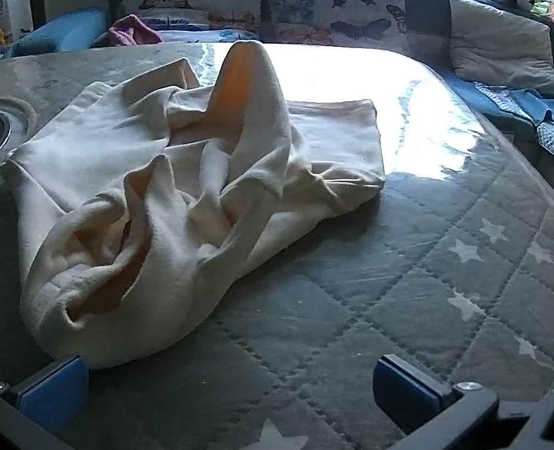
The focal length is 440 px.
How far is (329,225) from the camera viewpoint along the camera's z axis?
27.4 centimetres

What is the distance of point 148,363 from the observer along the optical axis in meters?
0.18

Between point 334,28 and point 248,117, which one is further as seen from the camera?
point 334,28

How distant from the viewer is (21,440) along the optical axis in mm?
60

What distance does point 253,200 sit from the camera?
0.20 m

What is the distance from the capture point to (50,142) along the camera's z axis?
0.30m

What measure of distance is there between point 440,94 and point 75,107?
413 millimetres

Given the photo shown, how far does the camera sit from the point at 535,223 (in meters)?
0.30

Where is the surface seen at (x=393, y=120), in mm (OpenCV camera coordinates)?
(116, -102, 417)

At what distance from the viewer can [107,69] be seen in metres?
0.51

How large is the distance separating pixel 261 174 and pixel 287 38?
1748 mm

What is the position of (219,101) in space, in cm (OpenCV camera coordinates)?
(-4.5, -10.1, 34.7)

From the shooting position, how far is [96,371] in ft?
0.58

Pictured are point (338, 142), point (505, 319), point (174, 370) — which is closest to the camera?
point (174, 370)

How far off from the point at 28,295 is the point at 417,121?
0.38m

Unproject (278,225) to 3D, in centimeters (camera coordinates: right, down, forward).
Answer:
(0.1, 0.0, 24.2)

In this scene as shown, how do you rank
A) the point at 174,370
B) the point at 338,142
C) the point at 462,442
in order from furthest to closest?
the point at 338,142 > the point at 174,370 > the point at 462,442

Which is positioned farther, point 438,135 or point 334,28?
point 334,28

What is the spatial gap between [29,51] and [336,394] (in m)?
1.45

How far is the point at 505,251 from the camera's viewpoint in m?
0.27

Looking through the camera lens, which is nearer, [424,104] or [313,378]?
[313,378]

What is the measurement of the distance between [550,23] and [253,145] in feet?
8.04

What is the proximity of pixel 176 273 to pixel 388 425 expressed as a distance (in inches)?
4.35
